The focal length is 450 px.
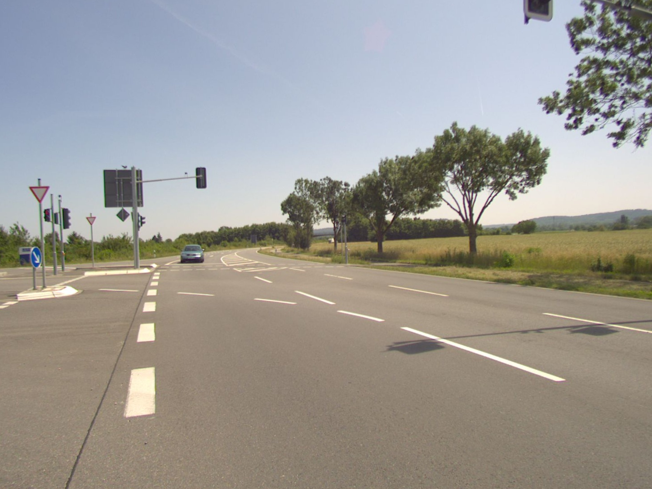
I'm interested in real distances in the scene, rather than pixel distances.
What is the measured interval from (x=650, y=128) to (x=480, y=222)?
11.3 meters

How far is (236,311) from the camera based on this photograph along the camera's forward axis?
32.5 feet

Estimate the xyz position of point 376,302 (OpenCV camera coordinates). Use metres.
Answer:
(1.24, 1.40, 11.30)

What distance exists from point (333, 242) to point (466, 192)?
28612 mm

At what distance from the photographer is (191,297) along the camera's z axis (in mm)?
12656

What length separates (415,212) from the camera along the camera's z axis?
42.4 metres

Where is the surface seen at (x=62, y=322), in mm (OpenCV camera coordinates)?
(-5198, 1501, 8438)

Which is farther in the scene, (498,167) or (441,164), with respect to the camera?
(441,164)

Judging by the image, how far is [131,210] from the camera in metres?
26.7

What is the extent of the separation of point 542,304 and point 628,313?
65.2 inches

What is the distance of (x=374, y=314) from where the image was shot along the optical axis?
930 cm

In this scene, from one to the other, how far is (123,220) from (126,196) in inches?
54.9

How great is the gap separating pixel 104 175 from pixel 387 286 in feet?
64.5

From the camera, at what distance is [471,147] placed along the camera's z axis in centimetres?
3002

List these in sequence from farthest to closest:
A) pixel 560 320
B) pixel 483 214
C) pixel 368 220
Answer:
pixel 368 220
pixel 483 214
pixel 560 320

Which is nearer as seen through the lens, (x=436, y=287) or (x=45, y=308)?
(x=45, y=308)

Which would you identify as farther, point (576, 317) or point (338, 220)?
point (338, 220)

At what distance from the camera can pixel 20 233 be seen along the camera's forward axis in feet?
163

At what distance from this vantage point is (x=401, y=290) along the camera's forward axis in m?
14.2

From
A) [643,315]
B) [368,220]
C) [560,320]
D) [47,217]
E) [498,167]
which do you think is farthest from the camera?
[368,220]

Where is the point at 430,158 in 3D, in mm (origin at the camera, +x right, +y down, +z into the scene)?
(6703, -5391, 29699)

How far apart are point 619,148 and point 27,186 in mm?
24660

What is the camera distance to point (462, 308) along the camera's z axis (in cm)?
1021
